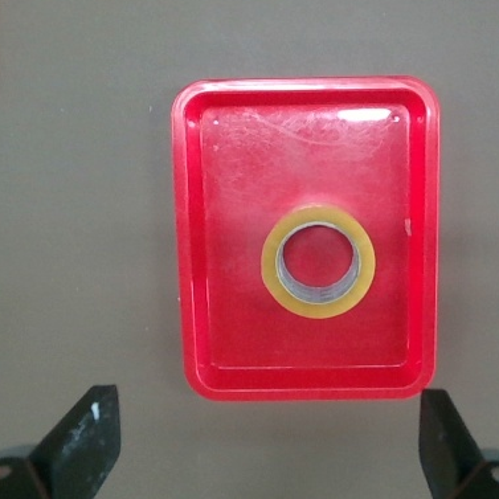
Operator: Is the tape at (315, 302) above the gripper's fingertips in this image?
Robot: Yes.
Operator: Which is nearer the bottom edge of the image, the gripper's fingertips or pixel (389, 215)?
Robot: The gripper's fingertips are closer to the bottom edge than pixel (389, 215).
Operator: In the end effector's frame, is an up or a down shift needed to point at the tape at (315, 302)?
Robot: Go down.
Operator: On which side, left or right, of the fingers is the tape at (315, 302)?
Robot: It's right for the tape at (315, 302).
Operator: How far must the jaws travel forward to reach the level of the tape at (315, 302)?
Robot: About 34.4 cm along the axis.
